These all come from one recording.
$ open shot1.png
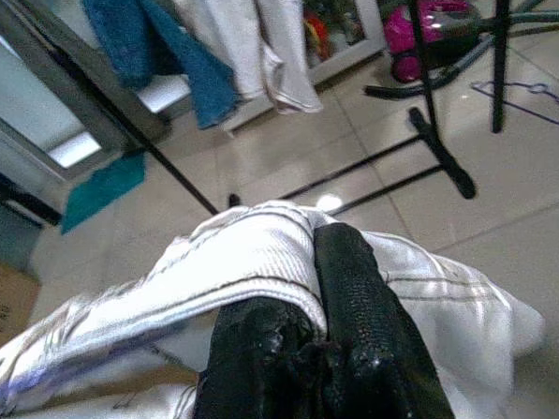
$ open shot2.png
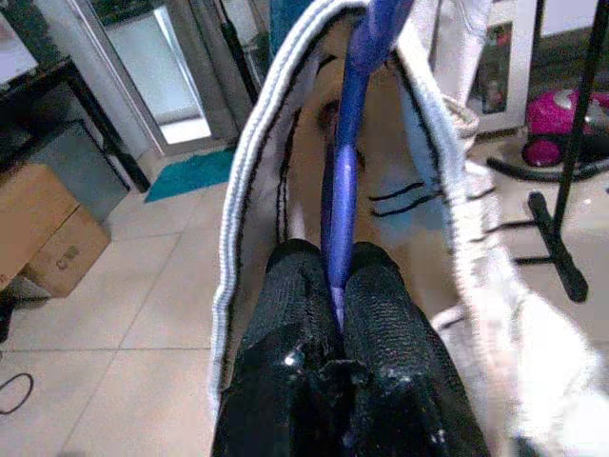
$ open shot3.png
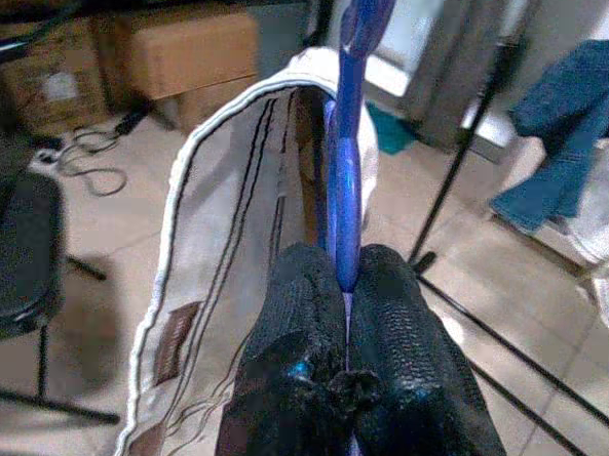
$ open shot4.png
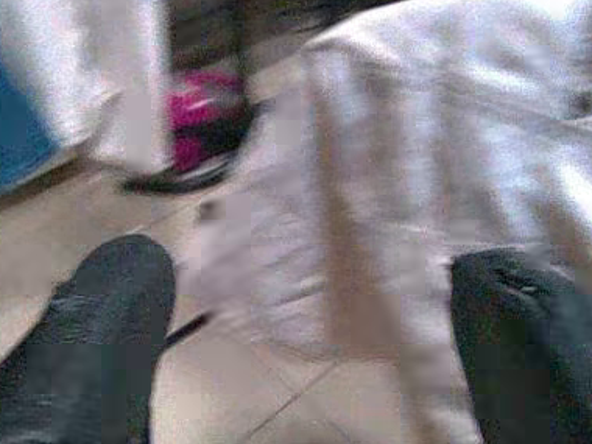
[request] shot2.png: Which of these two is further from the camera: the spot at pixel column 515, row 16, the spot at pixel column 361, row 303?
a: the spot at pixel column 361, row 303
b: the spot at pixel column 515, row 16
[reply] b
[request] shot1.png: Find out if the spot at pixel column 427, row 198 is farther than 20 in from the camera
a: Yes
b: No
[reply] a
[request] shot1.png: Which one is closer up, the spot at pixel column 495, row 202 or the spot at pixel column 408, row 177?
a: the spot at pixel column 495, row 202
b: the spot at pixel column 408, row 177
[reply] a
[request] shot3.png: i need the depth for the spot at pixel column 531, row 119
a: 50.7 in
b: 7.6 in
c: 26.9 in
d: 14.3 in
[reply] c
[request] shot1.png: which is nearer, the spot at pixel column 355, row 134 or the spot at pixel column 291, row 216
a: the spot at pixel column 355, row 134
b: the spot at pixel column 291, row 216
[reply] b
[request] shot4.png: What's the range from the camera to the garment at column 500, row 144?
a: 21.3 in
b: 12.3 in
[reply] b
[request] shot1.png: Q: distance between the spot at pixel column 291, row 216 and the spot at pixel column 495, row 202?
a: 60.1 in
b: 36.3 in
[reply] b
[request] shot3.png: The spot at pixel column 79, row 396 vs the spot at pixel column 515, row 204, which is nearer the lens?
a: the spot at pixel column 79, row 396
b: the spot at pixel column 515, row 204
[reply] b
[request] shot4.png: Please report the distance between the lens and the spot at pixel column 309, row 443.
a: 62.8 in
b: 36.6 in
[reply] b
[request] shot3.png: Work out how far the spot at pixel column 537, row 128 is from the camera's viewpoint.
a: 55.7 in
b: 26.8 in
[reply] b
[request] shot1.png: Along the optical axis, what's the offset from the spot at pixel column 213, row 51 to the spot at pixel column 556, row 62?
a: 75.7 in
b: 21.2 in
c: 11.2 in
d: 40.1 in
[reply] c
